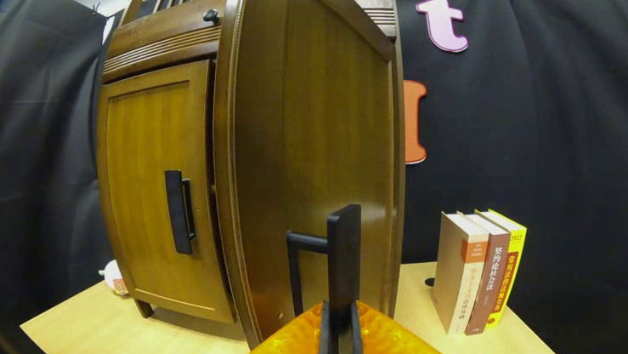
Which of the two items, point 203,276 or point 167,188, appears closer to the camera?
point 167,188

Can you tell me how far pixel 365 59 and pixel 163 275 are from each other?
566mm

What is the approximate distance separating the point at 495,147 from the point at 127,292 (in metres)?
1.35

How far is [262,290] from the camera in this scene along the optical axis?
0.16 m

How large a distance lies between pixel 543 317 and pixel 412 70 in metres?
1.22

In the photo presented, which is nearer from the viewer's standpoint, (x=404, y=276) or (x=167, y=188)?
(x=167, y=188)

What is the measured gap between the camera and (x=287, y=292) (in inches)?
6.87

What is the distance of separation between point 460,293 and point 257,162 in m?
0.52

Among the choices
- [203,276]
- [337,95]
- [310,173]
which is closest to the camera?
[310,173]

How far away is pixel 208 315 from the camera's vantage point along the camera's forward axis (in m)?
0.47

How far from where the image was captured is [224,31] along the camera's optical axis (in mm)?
131

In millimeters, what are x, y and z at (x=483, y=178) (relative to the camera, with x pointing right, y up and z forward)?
(626, -7, 864)

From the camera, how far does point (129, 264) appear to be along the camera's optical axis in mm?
474

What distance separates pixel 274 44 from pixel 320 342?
18.3 cm

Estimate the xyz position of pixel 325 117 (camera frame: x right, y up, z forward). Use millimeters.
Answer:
(8, 54, 211)

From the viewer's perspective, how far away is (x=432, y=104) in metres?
0.88

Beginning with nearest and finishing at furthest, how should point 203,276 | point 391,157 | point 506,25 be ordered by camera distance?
point 391,157
point 203,276
point 506,25

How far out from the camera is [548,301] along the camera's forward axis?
628mm

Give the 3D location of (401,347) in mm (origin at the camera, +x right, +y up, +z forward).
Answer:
(33, -78, 85)

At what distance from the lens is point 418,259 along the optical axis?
0.93m

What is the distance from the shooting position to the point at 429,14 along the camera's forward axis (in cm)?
84.1

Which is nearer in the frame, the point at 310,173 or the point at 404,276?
the point at 310,173

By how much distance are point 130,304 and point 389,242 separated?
746mm
